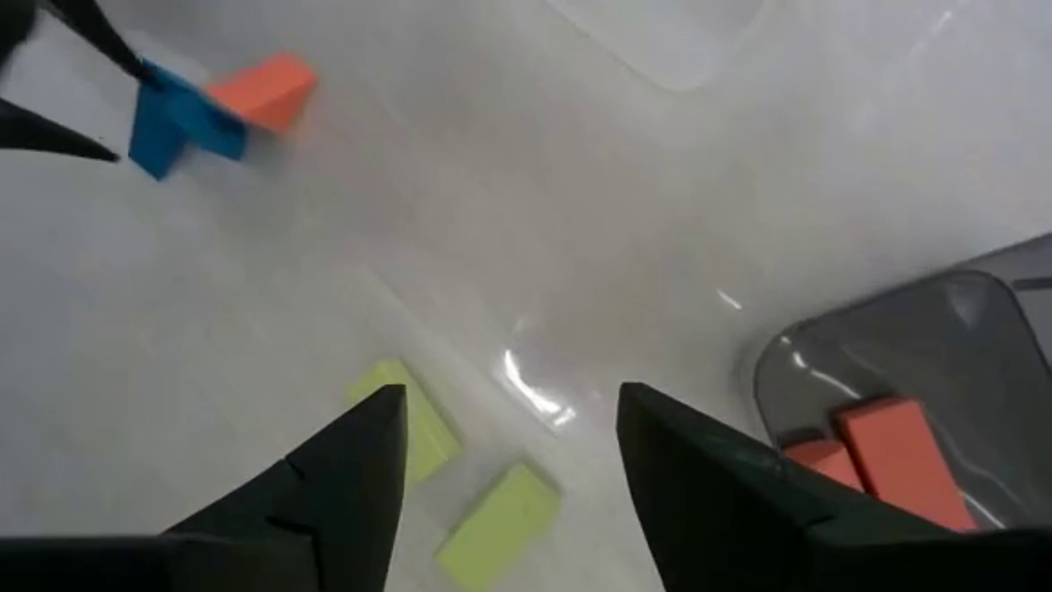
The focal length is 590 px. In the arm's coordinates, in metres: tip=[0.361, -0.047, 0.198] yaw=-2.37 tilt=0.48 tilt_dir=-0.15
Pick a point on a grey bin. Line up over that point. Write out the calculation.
Grey bin: pixel (980, 338)
Where the gripper would land: (610, 360)
Offset right in the image ~ 0.163 m
Offset up in the image ~ 0.011 m
Image right, in the arm's axes = (cos(yaw), sin(yaw)) = (cos(-2.37), sin(-2.37)) = (-0.717, -0.697)
Image up, in the arm's axes = (-sin(yaw), cos(yaw)) = (0.697, -0.717)
Move = offset right * image right + offset up * image up = 0.163 * (-0.717, -0.697) + 0.011 * (0.697, -0.717) = (-0.109, -0.121) m
Goal = tip + move = (0.361, -0.047) + (-0.109, -0.121) = (0.252, -0.168) m
Length of the move = sqrt((-0.109)**2 + (-0.121)**2) = 0.163 m
Lined up already (within 0.02 m)? 0.163 >= 0.02, so no
